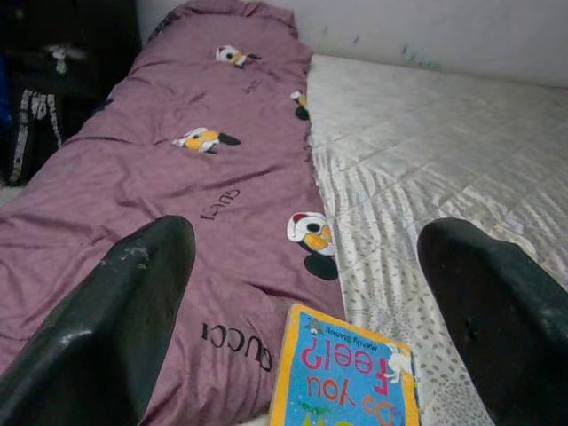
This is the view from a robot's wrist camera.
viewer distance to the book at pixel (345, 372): 39.4 centimetres.
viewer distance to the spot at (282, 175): 66.3 centimetres.
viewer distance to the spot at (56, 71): 105.2 centimetres.
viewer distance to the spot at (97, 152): 66.9 centimetres.
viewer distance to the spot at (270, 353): 38.2 centimetres.
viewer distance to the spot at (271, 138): 77.5 centimetres.
